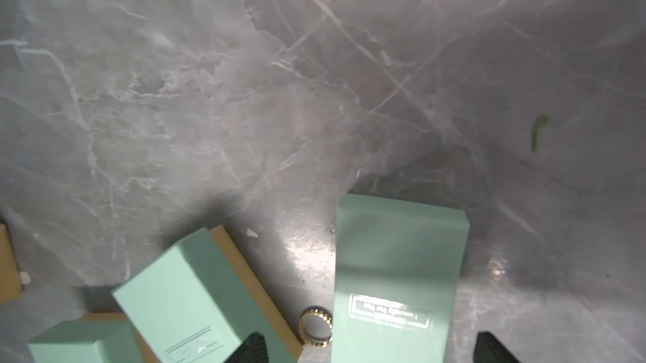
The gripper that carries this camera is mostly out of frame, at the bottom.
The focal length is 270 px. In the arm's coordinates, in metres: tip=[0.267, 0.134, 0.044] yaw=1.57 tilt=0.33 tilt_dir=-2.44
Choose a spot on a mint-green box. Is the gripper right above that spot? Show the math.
Mint-green box: pixel (86, 355)
Going straight down, the gripper lands at: (373, 313)
Error right in the picture ≈ -0.151 m
Error up in the picture ≈ -0.039 m
Picture right, in the arm's axes = (cos(yaw), sin(yaw)) = (cos(1.57), sin(1.57)) = (0.001, 1.000)
Picture up, in the arm's axes = (-sin(yaw), cos(yaw)) = (-1.000, 0.001)
Move = error right × picture right + error up × picture up = -0.151 × (0.001, 1.000) + (-0.039) × (-1.000, 0.001) = (0.039, -0.151) m
Goal = tip + move = (0.267, 0.134) + (0.039, -0.151) = (0.306, -0.017) m
Distance to move = √(0.039² + (-0.151)²) = 0.156 m
Lined up (within 0.02 m)? 0.156 ≥ 0.02, so no
